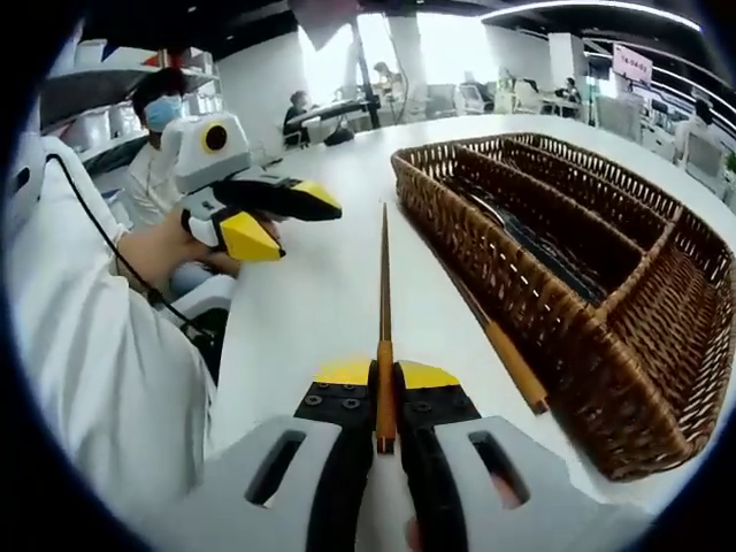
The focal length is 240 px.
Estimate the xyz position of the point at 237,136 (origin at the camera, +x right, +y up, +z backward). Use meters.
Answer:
(-0.134, 0.113, -0.177)

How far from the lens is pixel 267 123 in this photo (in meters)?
3.150

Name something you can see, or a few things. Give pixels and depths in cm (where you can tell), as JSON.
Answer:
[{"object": "white table", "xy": [311, 311], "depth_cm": 16.6}, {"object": "cable", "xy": [106, 238]}]

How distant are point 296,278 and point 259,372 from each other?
3.43 inches

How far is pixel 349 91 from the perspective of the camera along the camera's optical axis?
0.764m

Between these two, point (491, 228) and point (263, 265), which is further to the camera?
point (263, 265)

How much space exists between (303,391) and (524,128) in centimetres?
77.1

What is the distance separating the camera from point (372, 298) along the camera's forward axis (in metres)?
0.166

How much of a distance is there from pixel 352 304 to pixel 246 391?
0.095 meters

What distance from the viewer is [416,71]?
10.338 feet

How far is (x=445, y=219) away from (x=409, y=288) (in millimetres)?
56

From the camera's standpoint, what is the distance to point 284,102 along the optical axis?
304.4 cm

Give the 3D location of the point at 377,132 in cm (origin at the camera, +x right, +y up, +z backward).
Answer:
(-1.2, 37.7, -66.9)

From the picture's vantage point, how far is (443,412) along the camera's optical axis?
6.5 cm

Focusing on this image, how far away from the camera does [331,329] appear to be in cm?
15.0

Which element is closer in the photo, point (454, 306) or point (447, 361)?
point (447, 361)

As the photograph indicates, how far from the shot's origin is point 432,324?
0.140 meters

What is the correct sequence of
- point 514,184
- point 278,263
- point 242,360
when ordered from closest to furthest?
point 242,360 < point 514,184 < point 278,263
